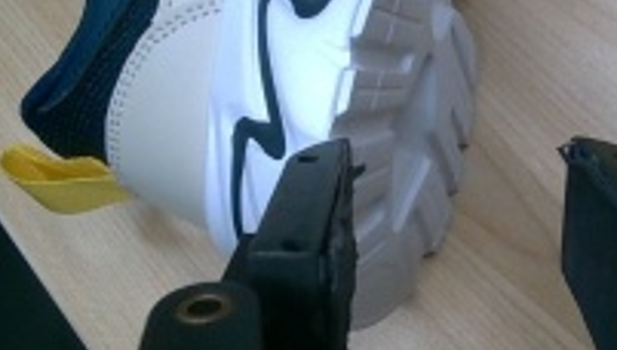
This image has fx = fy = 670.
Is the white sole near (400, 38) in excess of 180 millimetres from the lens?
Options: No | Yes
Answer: No
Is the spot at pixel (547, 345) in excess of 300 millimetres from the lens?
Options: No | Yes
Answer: No
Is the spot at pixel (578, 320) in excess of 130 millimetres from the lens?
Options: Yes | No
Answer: Yes
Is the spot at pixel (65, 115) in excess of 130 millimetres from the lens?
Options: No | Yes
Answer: Yes
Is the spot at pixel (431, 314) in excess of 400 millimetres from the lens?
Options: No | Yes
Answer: No
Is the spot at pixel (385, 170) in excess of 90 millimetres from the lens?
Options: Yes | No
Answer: Yes
